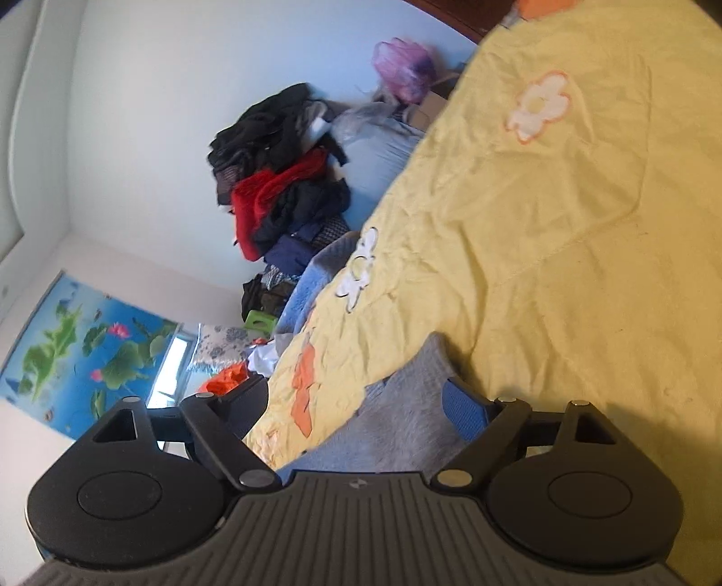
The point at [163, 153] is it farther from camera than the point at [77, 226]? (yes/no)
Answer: No
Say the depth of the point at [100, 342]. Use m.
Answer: 2.01 metres
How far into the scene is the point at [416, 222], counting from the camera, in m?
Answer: 0.30 metres
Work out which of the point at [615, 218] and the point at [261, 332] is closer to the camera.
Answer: The point at [615, 218]
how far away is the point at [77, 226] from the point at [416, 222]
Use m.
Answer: 3.48 metres
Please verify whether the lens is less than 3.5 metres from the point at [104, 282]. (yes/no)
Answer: Yes
